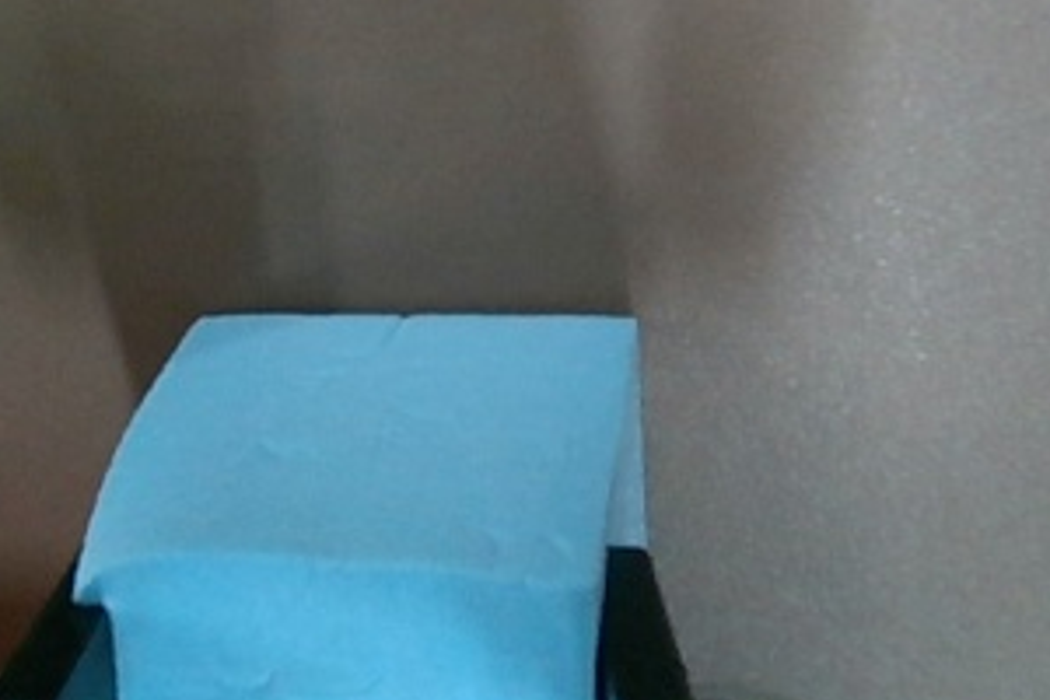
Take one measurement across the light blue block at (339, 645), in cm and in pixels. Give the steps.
Real size ≈ 4.7 cm
Opposite edges: (120, 645), (593, 645)
Apparent size = 593 − 120 = 473 px
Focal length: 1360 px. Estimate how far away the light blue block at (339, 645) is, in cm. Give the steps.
Depth = focal length × real size / apparent size = 1360 × 4.7 / 473 = 13.5 cm
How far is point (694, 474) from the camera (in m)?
0.189
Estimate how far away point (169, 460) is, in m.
0.145
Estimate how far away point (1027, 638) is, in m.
0.190
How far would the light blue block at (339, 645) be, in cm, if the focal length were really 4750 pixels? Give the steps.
Depth = focal length × real size / apparent size = 4750 × 4.7 / 473 = 47.2 cm
